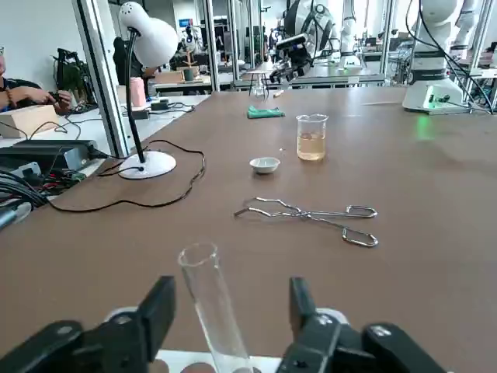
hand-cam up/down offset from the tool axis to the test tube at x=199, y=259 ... Up by 0.023 m
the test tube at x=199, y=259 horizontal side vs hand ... Left
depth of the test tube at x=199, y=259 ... 0.132 m
